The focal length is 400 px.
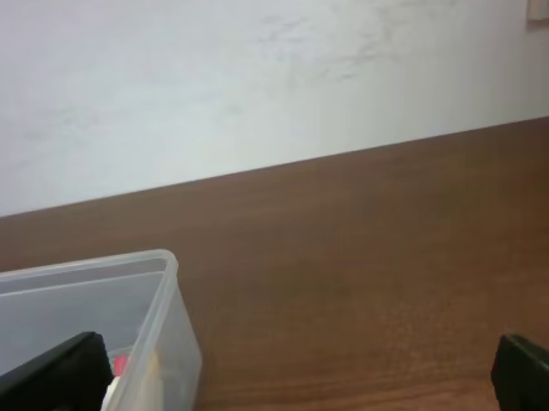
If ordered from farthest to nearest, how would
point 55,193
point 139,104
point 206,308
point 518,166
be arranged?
point 55,193
point 139,104
point 518,166
point 206,308

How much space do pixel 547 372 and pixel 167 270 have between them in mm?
228

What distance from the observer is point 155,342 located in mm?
222

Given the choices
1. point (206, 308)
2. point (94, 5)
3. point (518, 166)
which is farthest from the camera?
point (94, 5)

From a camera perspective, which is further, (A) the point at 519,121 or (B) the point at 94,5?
(A) the point at 519,121

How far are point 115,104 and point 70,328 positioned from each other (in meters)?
0.374

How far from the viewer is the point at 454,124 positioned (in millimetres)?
603

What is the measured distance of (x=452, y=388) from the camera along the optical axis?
0.836ft

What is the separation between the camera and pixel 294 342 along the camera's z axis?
319 mm

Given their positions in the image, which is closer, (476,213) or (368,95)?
(476,213)

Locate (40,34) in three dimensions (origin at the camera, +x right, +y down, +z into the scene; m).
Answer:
(-0.311, -0.229, 0.548)

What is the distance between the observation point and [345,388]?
0.273 metres

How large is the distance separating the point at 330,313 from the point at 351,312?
0.058 ft

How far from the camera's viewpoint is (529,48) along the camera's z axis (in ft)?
1.791

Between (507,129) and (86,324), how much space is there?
1.973 feet

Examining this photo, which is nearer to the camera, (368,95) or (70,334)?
(70,334)

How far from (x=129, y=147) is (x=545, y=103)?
0.639m

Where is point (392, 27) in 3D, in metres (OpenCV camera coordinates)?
(0.161, -0.242, 0.536)

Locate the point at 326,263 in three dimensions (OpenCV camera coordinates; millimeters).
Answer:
(52, 57, 398)

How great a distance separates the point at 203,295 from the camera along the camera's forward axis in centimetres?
39.6

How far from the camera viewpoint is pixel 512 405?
0.083 m

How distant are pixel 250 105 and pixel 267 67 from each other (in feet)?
0.196

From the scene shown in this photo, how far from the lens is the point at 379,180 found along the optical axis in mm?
527
